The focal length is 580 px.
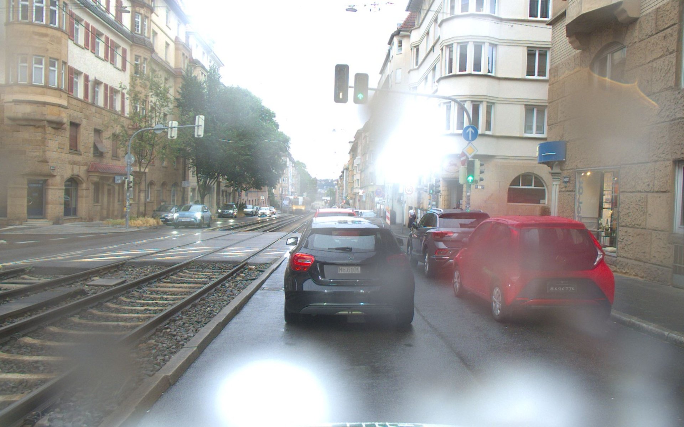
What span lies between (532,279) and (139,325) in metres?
5.52

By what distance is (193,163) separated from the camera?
184 feet

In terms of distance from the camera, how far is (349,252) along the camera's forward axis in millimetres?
7319

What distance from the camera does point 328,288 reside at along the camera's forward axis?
7.28 metres

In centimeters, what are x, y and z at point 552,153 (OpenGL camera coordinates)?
(610, 160, -1717)

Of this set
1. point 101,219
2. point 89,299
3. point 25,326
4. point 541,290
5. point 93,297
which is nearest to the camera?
point 25,326

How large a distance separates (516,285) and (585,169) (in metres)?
9.11

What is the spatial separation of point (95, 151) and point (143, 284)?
31.8 meters

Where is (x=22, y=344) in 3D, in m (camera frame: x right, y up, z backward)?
(-3.80, -1.50, -6.71)

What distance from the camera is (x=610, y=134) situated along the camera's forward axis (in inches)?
566

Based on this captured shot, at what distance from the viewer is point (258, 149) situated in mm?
58250

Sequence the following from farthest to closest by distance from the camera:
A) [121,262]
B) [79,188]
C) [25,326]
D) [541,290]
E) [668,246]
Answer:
1. [79,188]
2. [121,262]
3. [668,246]
4. [541,290]
5. [25,326]

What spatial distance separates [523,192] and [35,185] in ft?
99.5

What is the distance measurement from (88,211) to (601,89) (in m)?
33.3

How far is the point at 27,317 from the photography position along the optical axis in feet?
26.8

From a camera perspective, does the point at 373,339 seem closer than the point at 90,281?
Yes

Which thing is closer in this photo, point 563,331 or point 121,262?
point 563,331

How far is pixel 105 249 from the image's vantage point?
18.9m

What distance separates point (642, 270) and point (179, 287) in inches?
395

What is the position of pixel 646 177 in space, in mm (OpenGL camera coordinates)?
(6558, 691, -12615)

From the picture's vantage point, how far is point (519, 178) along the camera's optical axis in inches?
1508

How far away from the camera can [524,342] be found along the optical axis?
23.6 ft

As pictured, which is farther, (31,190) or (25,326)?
(31,190)
